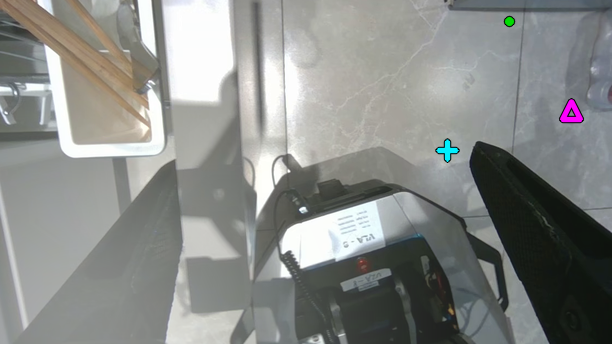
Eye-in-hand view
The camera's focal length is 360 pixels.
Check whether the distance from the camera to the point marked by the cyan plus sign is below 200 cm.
yes

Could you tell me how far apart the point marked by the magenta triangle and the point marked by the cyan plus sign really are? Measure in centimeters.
35.8

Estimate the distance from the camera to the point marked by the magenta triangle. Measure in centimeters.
95.1

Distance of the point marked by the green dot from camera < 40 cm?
no

